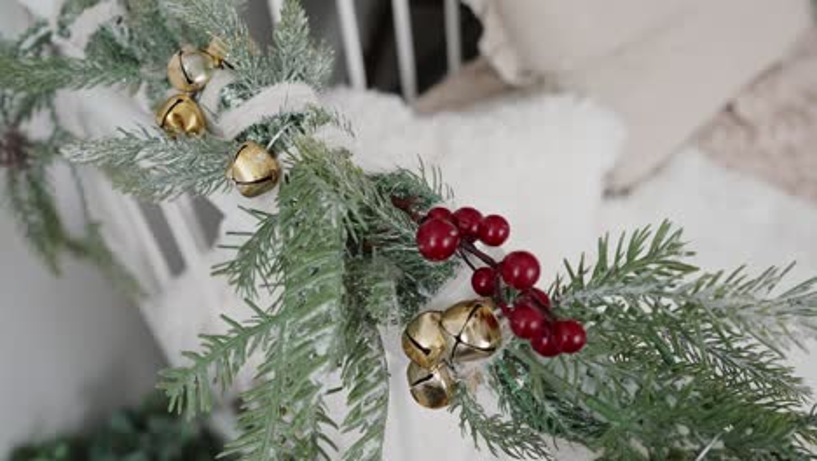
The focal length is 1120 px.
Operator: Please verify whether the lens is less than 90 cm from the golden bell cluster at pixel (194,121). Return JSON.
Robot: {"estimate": true}
